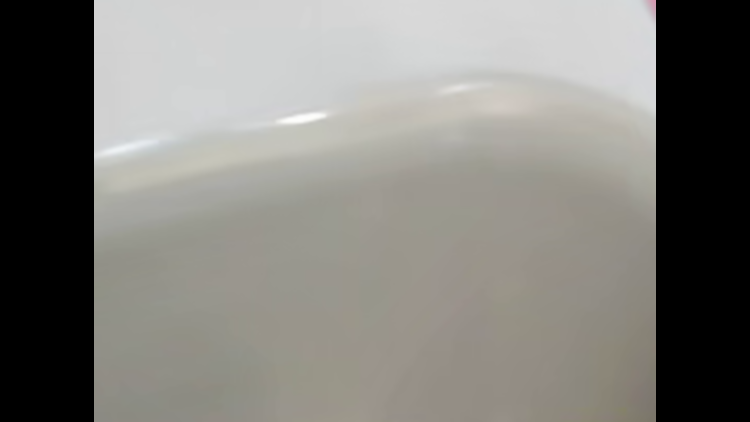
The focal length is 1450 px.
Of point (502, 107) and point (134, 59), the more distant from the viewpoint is point (134, 59).
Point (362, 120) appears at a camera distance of 22 cm.
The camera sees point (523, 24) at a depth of 33 cm.
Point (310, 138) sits 22 cm from the camera.
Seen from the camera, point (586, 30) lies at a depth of 33 cm.
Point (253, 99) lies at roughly 31 cm from the camera.
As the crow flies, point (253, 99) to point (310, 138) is 10 cm.
